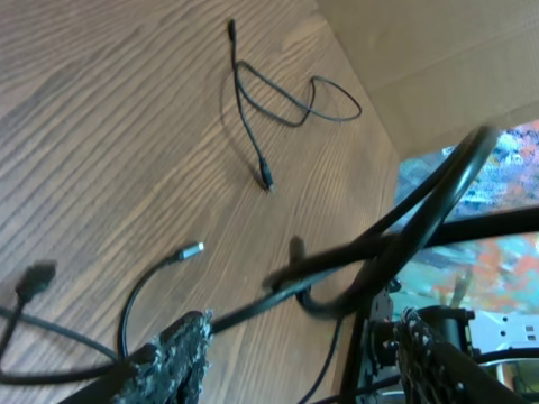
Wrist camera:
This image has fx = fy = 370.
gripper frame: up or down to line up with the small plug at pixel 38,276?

down

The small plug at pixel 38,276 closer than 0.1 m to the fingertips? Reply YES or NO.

NO

